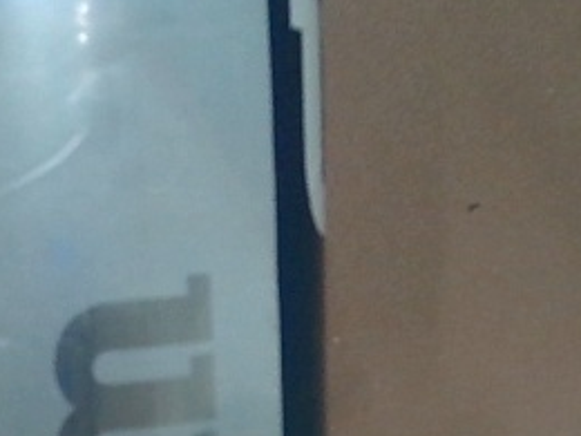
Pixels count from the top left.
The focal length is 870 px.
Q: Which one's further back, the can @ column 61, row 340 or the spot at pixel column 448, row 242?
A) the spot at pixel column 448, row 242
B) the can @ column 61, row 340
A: A)
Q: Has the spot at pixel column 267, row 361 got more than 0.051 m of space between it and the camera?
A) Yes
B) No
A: A)
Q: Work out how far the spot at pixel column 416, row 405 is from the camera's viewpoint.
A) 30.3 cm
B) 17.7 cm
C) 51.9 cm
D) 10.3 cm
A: B)
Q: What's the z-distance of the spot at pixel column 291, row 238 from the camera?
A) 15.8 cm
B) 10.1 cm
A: B)
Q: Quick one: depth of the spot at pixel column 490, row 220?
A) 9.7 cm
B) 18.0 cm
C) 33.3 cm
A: B)
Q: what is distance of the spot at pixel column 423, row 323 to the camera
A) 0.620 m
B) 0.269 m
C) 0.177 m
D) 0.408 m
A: C)
